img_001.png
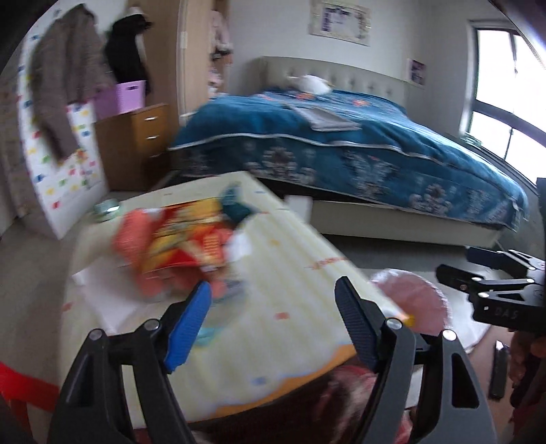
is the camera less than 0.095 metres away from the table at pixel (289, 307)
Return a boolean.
False
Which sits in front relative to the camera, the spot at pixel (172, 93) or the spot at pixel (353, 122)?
The spot at pixel (353, 122) is closer.
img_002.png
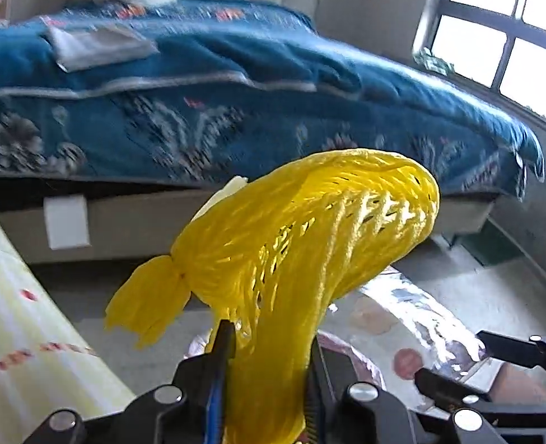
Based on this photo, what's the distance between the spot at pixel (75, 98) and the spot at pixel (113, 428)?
About 0.491 metres.
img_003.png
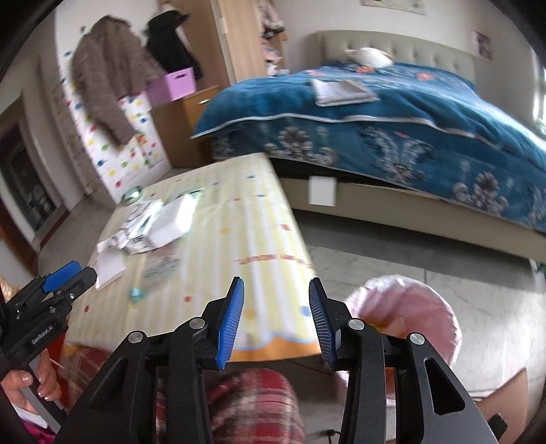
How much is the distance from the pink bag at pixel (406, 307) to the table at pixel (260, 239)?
Around 0.373 metres.
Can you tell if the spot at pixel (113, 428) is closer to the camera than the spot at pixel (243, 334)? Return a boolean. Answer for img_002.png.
True
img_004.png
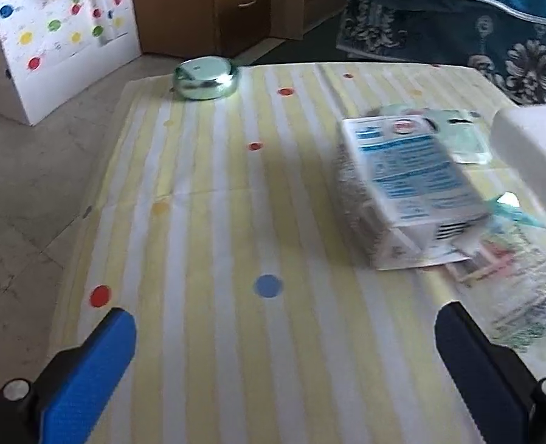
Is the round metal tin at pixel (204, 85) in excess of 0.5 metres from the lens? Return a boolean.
False
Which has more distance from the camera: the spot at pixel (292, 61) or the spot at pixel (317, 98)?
The more distant is the spot at pixel (292, 61).
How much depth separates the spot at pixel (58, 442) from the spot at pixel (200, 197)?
That's about 0.190 metres.
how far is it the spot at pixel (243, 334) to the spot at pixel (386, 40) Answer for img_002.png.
~2.715 metres
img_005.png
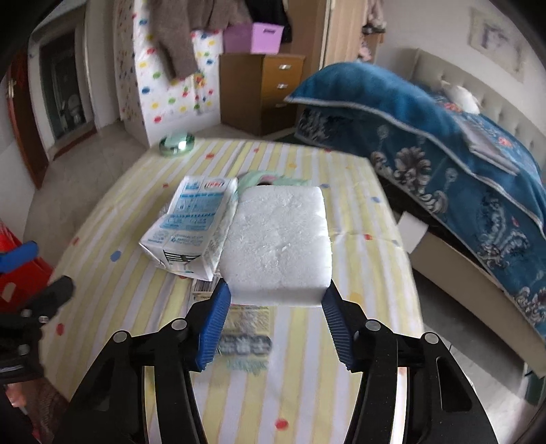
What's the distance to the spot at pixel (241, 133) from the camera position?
1.349 metres, roughly.
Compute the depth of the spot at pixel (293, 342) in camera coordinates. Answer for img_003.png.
Looks like 0.203 metres.
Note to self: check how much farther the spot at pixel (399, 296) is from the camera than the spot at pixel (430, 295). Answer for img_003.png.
0.053 metres.
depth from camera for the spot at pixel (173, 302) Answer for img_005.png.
Somewhere near 0.161 metres.
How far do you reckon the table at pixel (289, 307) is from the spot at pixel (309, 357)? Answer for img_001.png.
Close to 0.066 metres.
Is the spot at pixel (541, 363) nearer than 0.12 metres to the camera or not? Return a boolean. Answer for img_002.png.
False
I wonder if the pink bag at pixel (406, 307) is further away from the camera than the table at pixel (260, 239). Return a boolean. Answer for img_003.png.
True
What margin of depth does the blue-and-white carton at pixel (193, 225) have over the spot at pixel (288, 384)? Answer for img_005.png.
About 0.045 metres further away.
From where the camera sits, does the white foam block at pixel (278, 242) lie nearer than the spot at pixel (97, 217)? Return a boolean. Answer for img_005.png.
True
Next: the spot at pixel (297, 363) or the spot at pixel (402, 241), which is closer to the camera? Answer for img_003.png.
It's the spot at pixel (297, 363).
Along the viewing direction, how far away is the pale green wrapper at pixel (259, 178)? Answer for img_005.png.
Around 0.276 metres.
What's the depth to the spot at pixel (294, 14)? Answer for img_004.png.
I'd say 1.431 metres.
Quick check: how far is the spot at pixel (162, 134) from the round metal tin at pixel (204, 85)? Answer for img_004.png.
Just about 0.068 metres.
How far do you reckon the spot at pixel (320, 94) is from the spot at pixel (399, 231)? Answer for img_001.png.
Straight line: 1.660 metres.
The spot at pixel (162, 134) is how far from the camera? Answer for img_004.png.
0.307 metres, roughly.
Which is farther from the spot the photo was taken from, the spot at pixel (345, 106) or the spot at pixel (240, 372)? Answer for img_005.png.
Farther: the spot at pixel (345, 106)
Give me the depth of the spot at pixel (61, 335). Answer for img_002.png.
Depth: 0.221 metres.
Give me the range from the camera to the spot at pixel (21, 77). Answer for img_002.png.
I'd estimate 0.354 metres.
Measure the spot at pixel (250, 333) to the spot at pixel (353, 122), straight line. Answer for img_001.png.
Estimated: 0.602 metres.
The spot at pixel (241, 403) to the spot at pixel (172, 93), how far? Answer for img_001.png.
1.712 metres or so.
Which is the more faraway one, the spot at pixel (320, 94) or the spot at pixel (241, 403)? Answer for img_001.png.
The more distant is the spot at pixel (320, 94).
